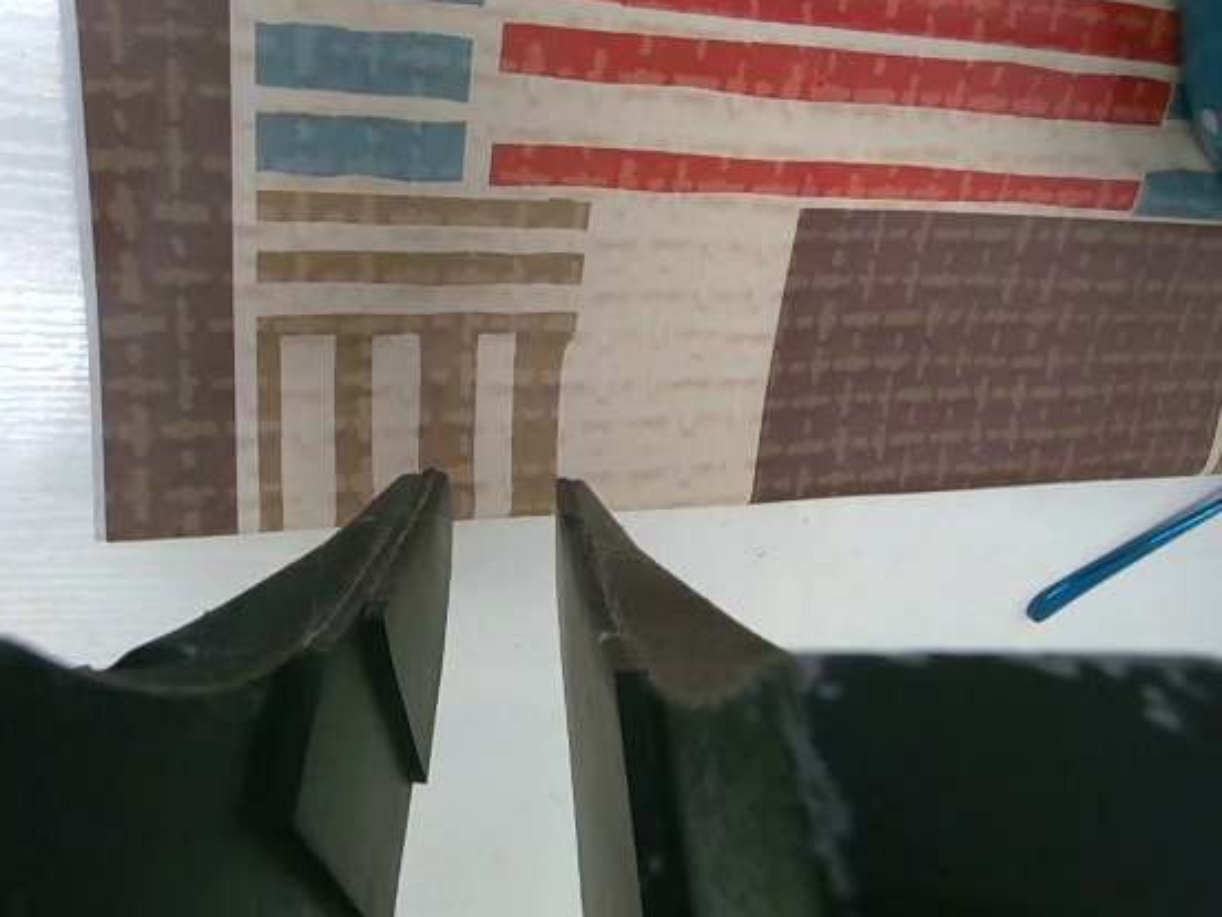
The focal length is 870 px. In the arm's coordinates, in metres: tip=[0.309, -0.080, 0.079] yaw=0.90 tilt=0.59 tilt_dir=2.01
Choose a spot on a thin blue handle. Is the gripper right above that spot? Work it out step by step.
Thin blue handle: at (1068, 590)
Spot straight below the gripper: (428, 362)
Error right in the image ≈ 0.231 m
Error up in the image ≈ -0.111 m
Image right, in the arm's axes = (cos(yaw), sin(yaw)) = (cos(0.90), sin(0.90)) = (0.622, 0.783)
Image up, in the arm's axes = (-sin(yaw), cos(yaw)) = (-0.783, 0.622)
Move = error right × image right + error up × image up = 0.231 × (0.622, 0.783) + (-0.111) × (-0.783, 0.622) = (0.231, 0.112) m
Target = tip + move = (0.309, -0.080) + (0.231, 0.112) = (0.540, 0.032) m
Length of the move = √(0.231² + 0.112²) = 0.257 m
Lined up (within 0.02 m)? 0.257 ≥ 0.02, so no
